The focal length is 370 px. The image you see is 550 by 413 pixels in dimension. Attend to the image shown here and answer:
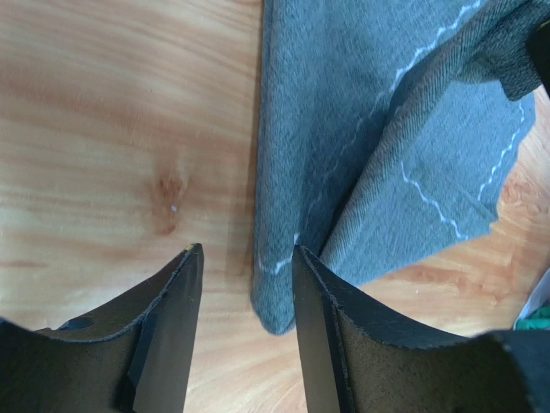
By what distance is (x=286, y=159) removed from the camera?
0.183 m

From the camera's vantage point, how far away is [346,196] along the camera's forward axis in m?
0.220

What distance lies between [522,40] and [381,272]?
0.580 feet

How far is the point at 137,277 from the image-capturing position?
153mm

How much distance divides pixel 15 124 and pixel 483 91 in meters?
0.337

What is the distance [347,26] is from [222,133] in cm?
9.7

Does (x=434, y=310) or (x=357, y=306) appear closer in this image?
(x=357, y=306)

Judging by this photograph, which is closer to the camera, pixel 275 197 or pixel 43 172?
pixel 43 172

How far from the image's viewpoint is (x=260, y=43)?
0.173 meters

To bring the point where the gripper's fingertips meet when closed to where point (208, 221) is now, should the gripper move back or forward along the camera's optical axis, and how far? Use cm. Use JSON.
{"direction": "forward", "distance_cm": 2.2}

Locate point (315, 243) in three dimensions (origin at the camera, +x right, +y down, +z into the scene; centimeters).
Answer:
(2.3, 2.1, 21.4)

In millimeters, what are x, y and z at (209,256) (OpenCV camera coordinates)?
(-31, 24, 175)

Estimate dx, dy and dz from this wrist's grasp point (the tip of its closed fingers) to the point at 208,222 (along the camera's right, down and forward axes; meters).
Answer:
(-0.020, -0.013, 0.023)

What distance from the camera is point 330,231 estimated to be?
0.712 ft

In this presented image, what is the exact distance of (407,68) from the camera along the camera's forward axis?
0.792ft

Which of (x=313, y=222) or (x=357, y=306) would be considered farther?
(x=313, y=222)

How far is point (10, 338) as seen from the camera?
0.106ft

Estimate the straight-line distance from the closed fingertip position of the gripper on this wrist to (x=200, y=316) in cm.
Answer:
5.1

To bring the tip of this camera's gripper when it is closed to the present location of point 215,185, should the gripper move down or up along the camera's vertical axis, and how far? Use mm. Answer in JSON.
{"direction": "up", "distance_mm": 30}

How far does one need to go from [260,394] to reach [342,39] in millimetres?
204

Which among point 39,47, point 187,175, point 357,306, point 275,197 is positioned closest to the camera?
point 357,306

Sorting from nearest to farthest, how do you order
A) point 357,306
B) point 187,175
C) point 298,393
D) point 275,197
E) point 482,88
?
point 357,306 → point 187,175 → point 275,197 → point 298,393 → point 482,88

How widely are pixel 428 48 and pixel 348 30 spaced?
0.252ft

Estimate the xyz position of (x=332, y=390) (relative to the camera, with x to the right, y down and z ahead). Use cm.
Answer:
(1.1, 3.7, 7.5)

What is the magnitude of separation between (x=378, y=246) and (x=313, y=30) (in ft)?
0.472

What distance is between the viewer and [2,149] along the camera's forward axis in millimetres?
115

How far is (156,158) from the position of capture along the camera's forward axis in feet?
0.492
